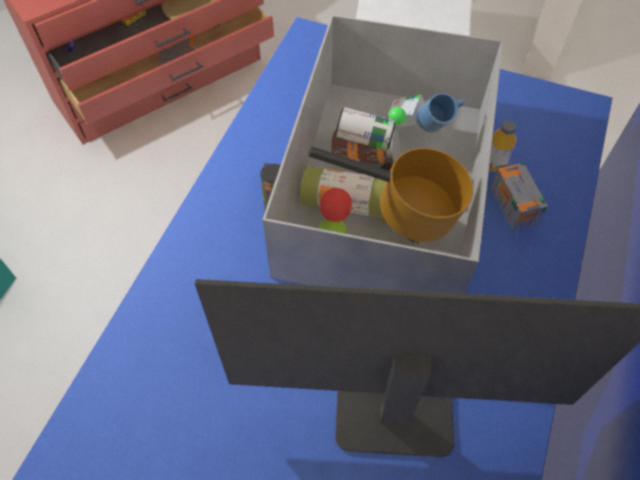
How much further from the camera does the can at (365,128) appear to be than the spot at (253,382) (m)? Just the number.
0.25
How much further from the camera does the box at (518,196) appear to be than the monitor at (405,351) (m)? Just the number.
0.43
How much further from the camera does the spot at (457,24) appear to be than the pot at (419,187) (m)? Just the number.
1.06
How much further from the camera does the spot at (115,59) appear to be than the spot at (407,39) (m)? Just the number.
0.84
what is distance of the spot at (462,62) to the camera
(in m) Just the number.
1.52
